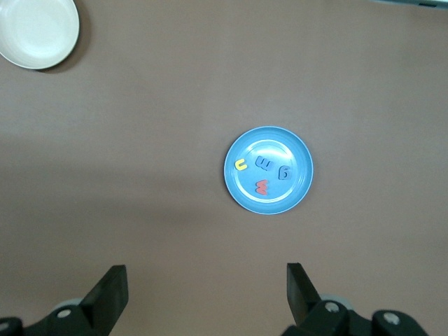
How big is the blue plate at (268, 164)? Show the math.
Real size: about 19.7 cm
Edges: (224, 170), (313, 170)
Apparent size = 313 - 224 = 89 px
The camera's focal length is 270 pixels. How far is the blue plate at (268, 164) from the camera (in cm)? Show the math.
Depth = focal length * real size / apparent size = 270 * 19.7 / 89 = 59.8 cm
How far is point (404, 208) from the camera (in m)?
0.626
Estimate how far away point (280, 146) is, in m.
0.614
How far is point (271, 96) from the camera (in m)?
0.611
